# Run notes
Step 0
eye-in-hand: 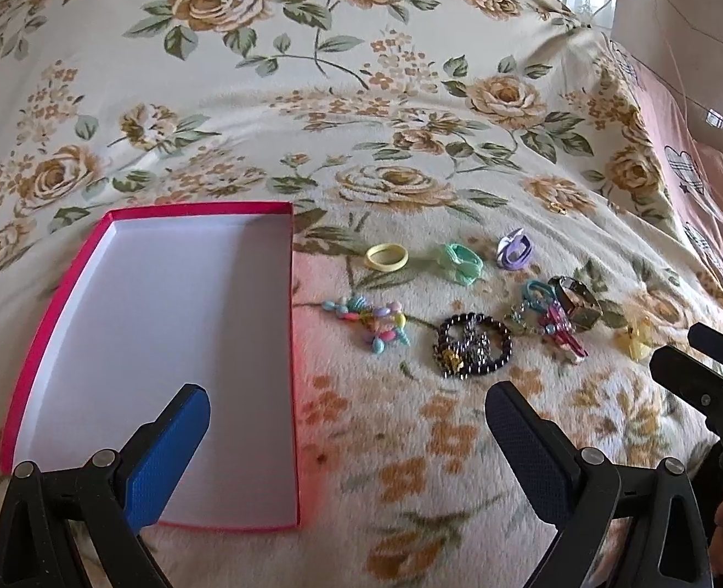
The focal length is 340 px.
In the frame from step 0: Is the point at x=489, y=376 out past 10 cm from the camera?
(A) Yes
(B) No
(A)
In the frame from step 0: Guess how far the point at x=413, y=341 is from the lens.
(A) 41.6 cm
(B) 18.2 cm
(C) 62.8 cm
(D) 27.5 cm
(D)
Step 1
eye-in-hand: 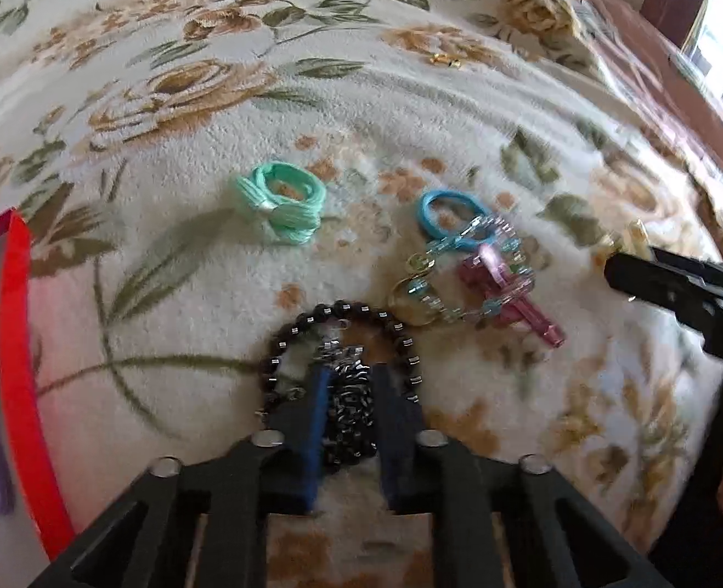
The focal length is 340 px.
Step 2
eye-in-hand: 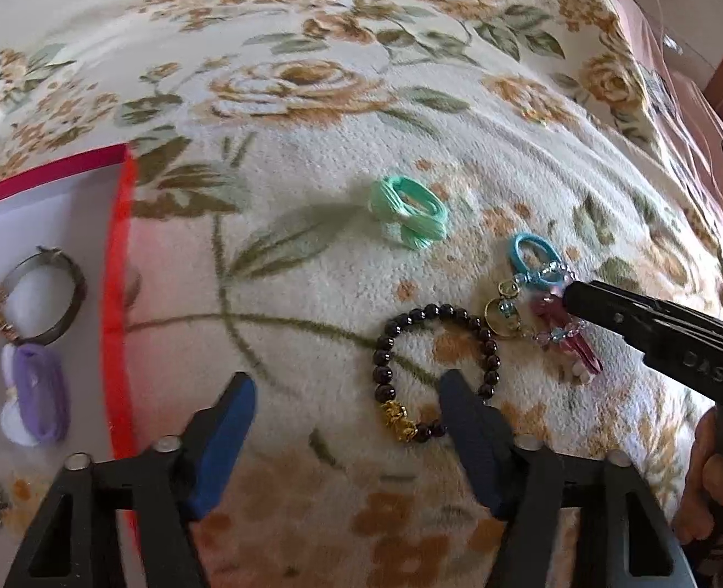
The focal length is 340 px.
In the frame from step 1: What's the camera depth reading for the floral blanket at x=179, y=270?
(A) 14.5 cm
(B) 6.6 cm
(A)
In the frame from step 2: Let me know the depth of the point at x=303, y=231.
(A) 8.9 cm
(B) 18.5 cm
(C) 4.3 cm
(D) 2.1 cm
(B)
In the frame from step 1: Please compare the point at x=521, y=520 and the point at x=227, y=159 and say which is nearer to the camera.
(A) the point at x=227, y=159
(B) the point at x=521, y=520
(B)
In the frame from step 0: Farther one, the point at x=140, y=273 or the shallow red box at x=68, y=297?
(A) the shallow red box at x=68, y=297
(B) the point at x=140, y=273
(B)
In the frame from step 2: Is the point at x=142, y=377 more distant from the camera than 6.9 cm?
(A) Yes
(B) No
(A)
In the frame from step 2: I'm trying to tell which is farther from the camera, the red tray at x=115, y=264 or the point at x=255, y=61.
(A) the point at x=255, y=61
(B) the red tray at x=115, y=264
(A)
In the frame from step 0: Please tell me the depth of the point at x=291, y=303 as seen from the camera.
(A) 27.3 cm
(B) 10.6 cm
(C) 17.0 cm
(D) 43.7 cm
(A)
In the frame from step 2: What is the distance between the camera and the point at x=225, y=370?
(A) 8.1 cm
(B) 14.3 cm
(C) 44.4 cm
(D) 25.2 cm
(B)
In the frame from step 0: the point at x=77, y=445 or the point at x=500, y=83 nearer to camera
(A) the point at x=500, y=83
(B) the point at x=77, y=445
(B)
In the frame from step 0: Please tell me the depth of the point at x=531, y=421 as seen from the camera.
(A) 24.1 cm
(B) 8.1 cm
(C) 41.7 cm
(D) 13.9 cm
(B)
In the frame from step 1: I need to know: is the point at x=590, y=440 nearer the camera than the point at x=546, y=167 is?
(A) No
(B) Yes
(B)
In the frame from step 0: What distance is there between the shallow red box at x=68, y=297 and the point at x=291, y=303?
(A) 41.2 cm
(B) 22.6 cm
(B)
